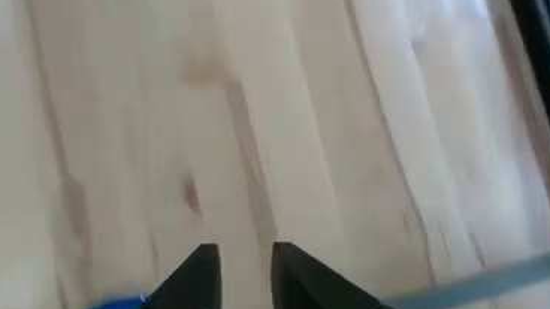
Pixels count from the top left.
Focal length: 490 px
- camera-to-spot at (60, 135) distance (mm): 271
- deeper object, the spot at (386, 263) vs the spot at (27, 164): spot at (386, 263)
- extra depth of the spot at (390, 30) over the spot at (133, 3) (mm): 58
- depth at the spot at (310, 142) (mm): 322
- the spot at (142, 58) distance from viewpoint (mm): 299
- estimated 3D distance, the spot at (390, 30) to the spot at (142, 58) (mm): 176
